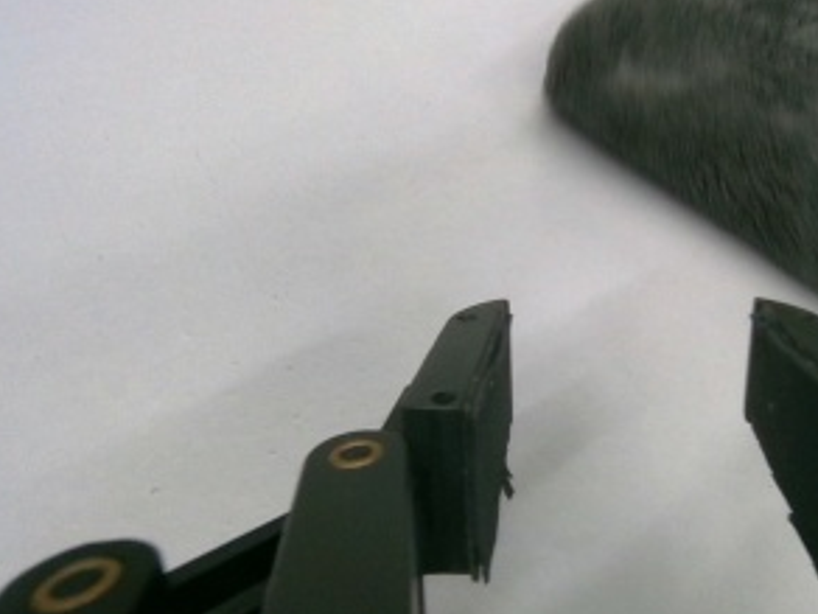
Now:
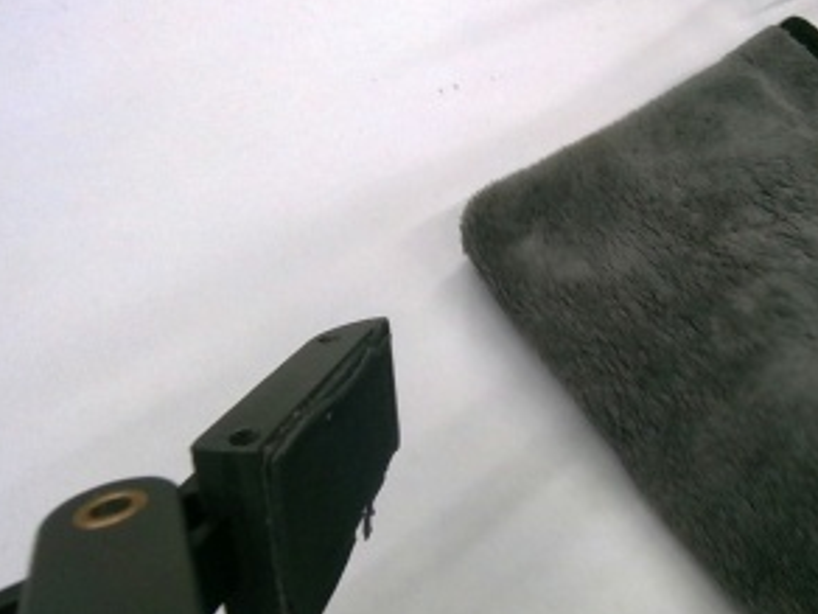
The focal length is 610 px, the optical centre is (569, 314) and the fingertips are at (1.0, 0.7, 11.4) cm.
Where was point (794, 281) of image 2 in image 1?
out of view
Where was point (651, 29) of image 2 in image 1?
out of view
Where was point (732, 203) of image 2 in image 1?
[787, 1]
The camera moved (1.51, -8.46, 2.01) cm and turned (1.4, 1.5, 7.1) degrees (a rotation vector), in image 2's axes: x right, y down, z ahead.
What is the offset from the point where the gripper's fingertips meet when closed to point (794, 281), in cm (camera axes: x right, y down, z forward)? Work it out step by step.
In image 1: out of view, so can't triangulate
Depth ≈ 17.5 cm
Right of the camera = (x - centre x) × depth / focal length = (794 - 569) × 17.5 / 610 = 6.5 cm
Down from the camera = (y - centre y) × depth / focal length = (281 - 314) × 17.5 / 610 = -0.9 cm
Offset = (right, down, depth) - fingertips = (6.5, -0.9, 17.5) - (1.0, 0.7, 11.4) = (5.5, -1.6, 6.1) cm
Between the fingers? no
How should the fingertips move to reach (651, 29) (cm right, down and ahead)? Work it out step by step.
In image 1: out of view, so can't triangulate
Depth ≈ 26.2 cm
Right of the camera = (x - centre x) × depth / focal length = (651 - 569) × 26.2 / 610 = 3.5 cm
Down from the camera = (y - centre y) × depth / focal length = (29 - 314) × 26.2 / 610 = -12.2 cm
Offset = (right, down, depth) - fingertips = (3.5, -12.2, 26.2) - (1.0, 0.7, 11.4) = (2.5, -12.9, 14.8) cm
Between the fingers? no
